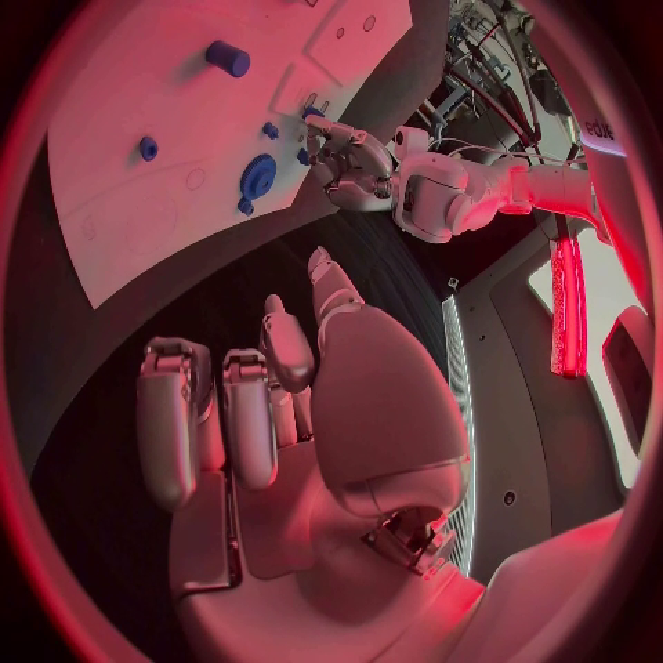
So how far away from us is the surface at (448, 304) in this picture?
2298 mm.
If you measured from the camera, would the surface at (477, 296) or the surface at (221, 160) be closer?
The surface at (221, 160).
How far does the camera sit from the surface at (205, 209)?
190 mm.
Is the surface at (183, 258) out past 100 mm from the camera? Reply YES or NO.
YES.
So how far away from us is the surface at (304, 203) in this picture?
445 mm.
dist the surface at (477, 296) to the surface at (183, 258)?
2744 mm.
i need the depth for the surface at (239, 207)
242 mm.
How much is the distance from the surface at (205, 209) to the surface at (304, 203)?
309 mm.
